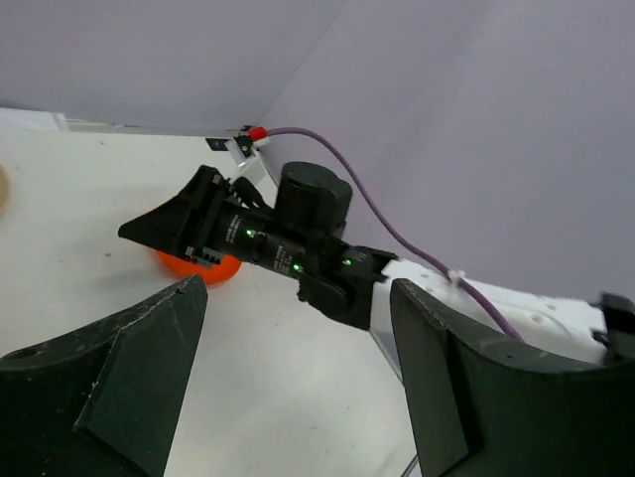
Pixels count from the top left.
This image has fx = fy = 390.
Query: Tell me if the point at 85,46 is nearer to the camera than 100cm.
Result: Yes
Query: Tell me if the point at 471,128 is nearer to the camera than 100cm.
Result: Yes
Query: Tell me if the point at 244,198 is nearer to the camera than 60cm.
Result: Yes
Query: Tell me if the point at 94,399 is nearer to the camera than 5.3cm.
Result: No
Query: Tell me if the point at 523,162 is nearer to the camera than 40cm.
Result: No
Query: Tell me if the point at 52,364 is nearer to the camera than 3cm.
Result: No
